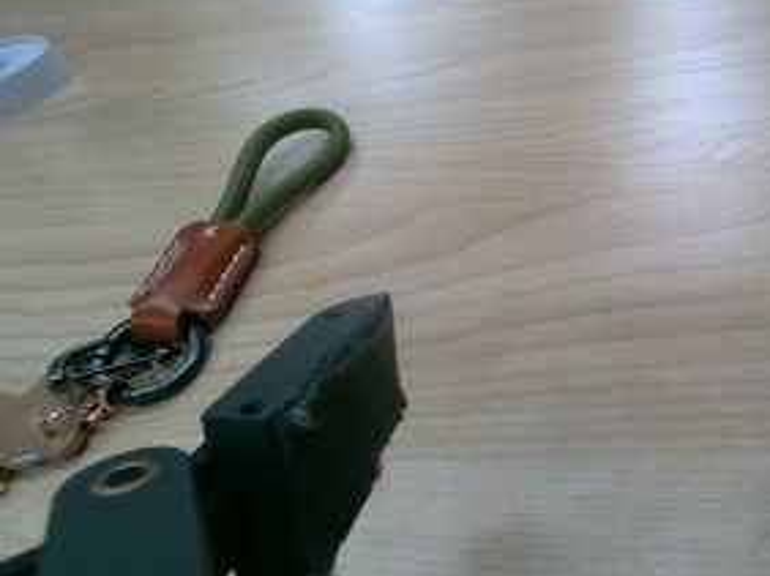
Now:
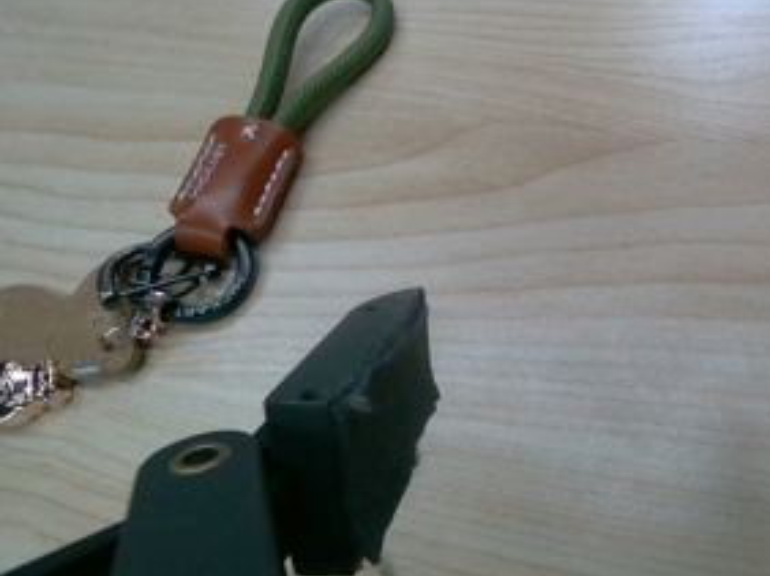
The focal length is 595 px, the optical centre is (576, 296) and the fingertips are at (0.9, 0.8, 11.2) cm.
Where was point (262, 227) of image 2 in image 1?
[215, 311]
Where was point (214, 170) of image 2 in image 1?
[174, 265]
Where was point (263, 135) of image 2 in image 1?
[223, 233]
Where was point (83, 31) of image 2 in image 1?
[79, 185]
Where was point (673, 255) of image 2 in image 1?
[604, 290]
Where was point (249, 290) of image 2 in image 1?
[199, 369]
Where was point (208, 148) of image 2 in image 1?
[172, 250]
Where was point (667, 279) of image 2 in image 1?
[600, 311]
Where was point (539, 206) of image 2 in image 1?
[476, 265]
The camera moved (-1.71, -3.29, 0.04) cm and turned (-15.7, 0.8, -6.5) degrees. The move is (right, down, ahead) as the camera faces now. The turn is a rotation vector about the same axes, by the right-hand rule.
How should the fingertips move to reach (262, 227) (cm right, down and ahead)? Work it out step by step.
Same point in image 1: (215, 311)
Lens distortion: small
Corrected for the turn = (215, 311) rotated by (15.7, -0.8, 6.5) degrees = (198, 100)
Shift in y = 100 - 227 = -127 px
Pixels from centre = 100 - 296 = -196 px
Depth = (focal length * move down - pixels from centre * move ahead) / shift = (595 * (-3.29) - (-196) * 0.04) / (-127) = (-1957.55 - (-7.84)) / (-127) = -1949.71 / (-127) = 15.4 cm
Right of the camera = (x - centre x) * depth / focal length = (262 - 576) * 15.4 / 595 = -8.1 cm
Down from the camera = (y - centre y) * depth / focal length = (227 - 296) * 15.4 / 595 = -1.8 cm
From the fingertips = (right, down, depth) - fingertips = (-8.1, -1.8, 15.4) - (0.9, 0.8, 11.2) = (-9.0, -2.6, 4.2) cm
Between the fingers? no
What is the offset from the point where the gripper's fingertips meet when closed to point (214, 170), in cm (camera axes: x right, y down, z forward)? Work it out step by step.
Same point in image 1: (174, 265)
Lens distortion: small
Corrected for the turn = (174, 265) rotated by (15.7, -0.8, 6.5) degrees = (151, 43)
Shift in y = 43 - 170 = -127 px
Pixels from centre = 43 - 296 = -253 px
Depth = (focal length * move down - pixels from centre * move ahead) / shift = (595 * (-3.29) - (-253) * 0.04) / (-127) = (-1957.55 - (-10.12)) / (-127) = -1947.43 / (-127) = 15.3 cm
Right of the camera = (x - centre x) * depth / focal length = (214 - 576) * 15.3 / 595 = -9.3 cm
Down from the camera = (y - centre y) * depth / focal length = (170 - 296) * 15.3 / 595 = -3.2 cm
From the fingertips = (right, down, depth) - fingertips = (-9.3, -3.2, 15.3) - (0.9, 0.8, 11.2) = (-10.2, -4.0, 4.1) cm
Between the fingers? no
